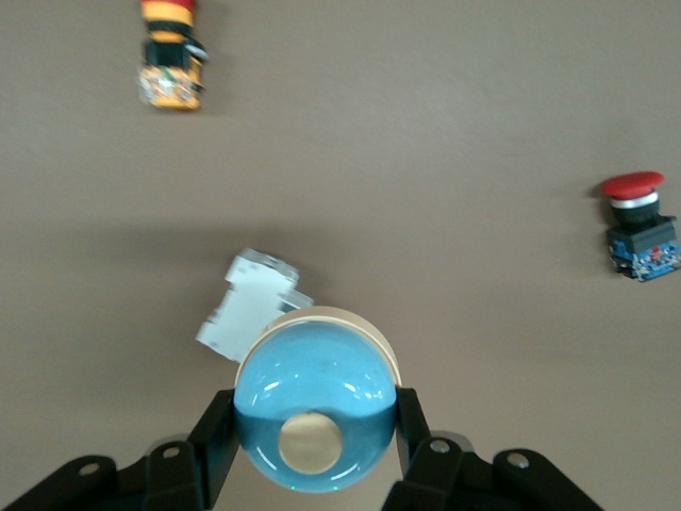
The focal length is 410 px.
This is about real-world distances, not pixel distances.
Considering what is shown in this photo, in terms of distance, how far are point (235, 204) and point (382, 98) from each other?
0.137 meters

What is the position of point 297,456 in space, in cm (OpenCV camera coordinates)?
(-1.4, 6.1, 12.5)

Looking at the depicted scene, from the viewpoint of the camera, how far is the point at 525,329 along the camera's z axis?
345 mm

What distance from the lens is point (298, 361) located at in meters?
0.133

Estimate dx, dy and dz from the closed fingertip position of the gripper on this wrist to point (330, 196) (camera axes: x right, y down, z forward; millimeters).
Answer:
(1, -107, 155)

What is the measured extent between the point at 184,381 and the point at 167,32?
266mm

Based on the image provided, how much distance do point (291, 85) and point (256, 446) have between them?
0.829 ft

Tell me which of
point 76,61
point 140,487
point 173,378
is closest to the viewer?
point 140,487

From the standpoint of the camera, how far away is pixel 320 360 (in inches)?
5.25

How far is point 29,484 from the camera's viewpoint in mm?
363

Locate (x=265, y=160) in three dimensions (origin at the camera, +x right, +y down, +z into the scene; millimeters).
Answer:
(-59, -74, 312)

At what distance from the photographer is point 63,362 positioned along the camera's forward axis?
13.41 inches

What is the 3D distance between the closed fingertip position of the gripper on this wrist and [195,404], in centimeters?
23.1

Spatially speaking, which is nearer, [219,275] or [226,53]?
[226,53]

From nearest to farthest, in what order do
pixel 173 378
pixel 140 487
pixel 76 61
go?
1. pixel 140 487
2. pixel 76 61
3. pixel 173 378

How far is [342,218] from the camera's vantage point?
32.3 cm

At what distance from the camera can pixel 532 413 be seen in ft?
1.186

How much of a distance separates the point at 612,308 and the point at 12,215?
0.489 meters

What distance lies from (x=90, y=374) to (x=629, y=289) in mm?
457

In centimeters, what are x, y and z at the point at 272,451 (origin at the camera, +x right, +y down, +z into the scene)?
(-2.2, 6.2, 13.0)

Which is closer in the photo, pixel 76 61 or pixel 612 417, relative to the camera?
pixel 76 61

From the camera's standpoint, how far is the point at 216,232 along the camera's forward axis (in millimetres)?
322

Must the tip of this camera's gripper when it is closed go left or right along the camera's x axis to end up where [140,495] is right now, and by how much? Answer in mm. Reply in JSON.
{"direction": "left", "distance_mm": 39}

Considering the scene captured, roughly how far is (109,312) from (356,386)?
280mm

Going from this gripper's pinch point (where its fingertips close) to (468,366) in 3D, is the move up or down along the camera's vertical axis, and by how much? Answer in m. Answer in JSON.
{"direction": "down", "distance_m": 0.034}

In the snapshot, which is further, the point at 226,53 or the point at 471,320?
the point at 471,320

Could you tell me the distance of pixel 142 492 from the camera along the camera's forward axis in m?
0.103
